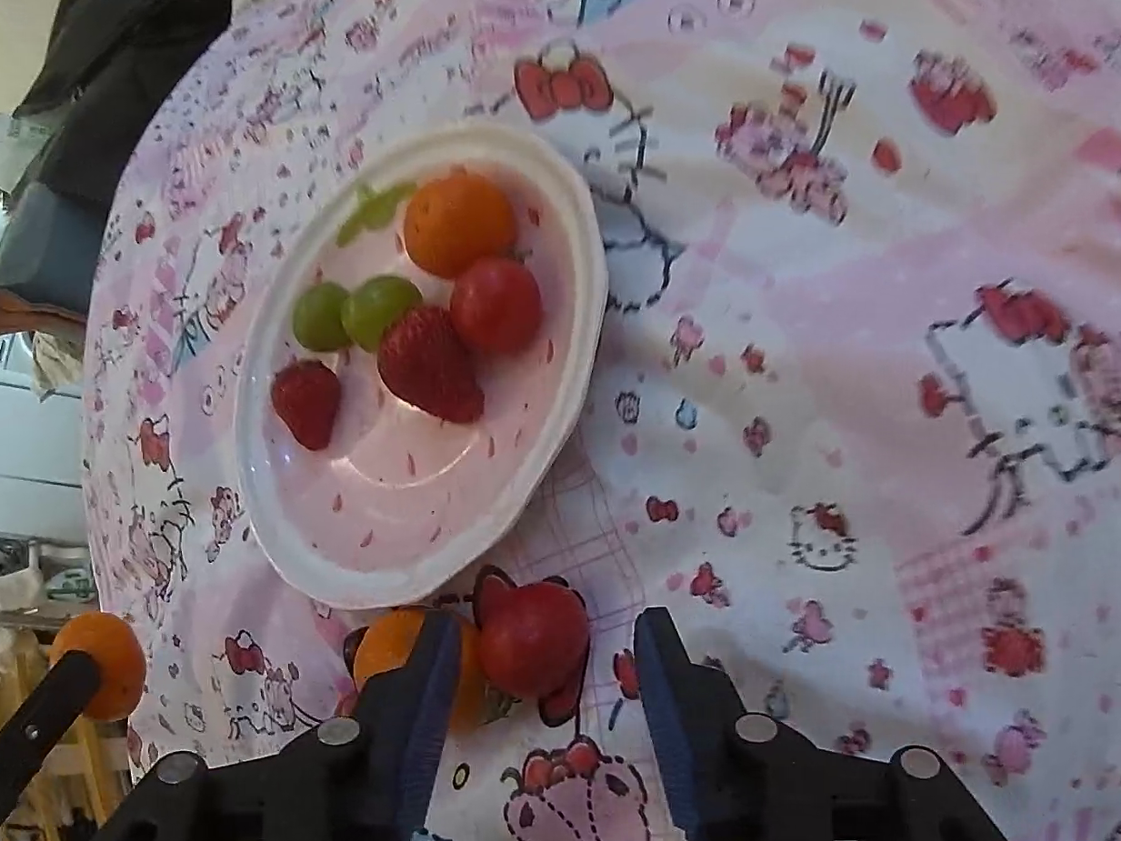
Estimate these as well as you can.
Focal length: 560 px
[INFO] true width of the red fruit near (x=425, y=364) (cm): 3.0
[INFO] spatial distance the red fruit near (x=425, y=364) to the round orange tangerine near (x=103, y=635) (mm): 161
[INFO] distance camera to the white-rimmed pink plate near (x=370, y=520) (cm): 21.5
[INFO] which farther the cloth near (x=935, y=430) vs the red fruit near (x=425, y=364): red fruit
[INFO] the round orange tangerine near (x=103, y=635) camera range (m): 0.155
